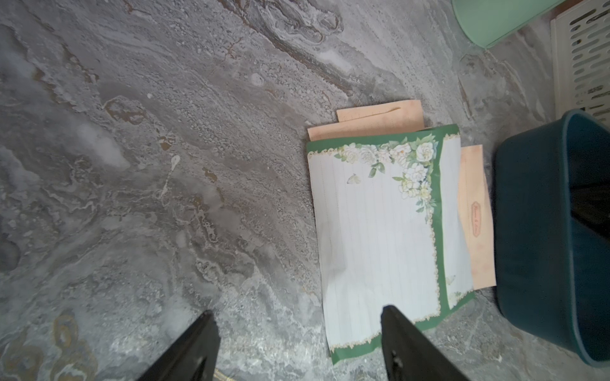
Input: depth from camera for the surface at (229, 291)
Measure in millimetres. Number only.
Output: 152
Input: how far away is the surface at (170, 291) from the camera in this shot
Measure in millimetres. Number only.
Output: 139
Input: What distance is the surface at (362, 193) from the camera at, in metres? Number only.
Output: 0.179
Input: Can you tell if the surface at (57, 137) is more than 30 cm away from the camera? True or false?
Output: False.
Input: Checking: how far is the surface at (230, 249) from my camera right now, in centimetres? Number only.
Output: 15.4
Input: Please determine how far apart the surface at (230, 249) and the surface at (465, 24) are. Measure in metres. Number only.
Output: 0.373
